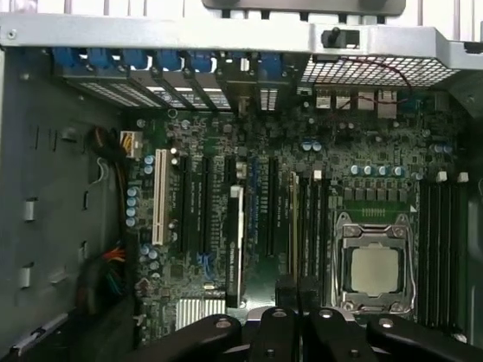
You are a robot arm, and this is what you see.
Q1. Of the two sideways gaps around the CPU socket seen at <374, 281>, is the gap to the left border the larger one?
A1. Yes

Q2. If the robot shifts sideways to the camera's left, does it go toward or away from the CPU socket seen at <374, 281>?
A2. Away from

